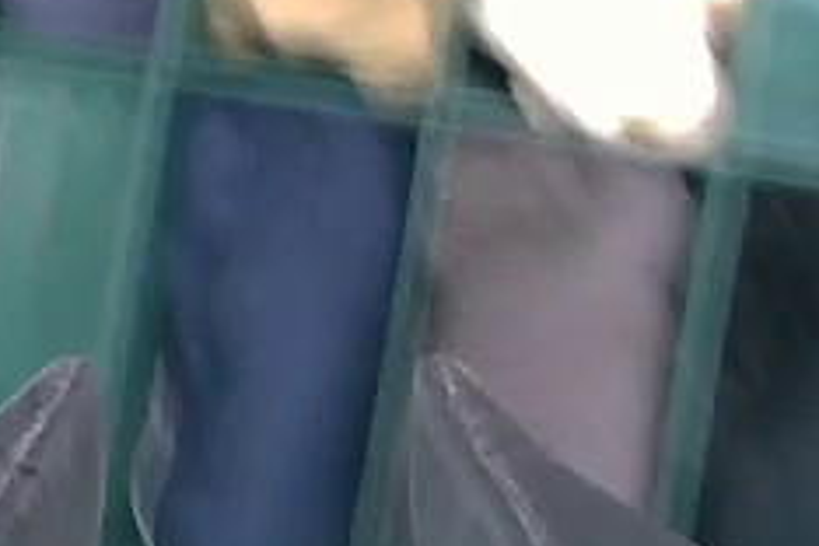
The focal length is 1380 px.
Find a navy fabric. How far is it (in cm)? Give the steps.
Position in the image: (285, 232)
Edge pixels: (166, 338), (381, 366)
Apparent size = sqrt((381 - 166)^2 + (366 - 338)^2) = 217 px
Physical size ≈ 5.0 cm
Depth = focal length * physical size / apparent size = 1380 * 5.0 / 217 = 31.8 cm
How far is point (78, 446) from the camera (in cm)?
13.2
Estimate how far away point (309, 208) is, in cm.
30.8
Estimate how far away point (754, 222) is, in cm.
28.7
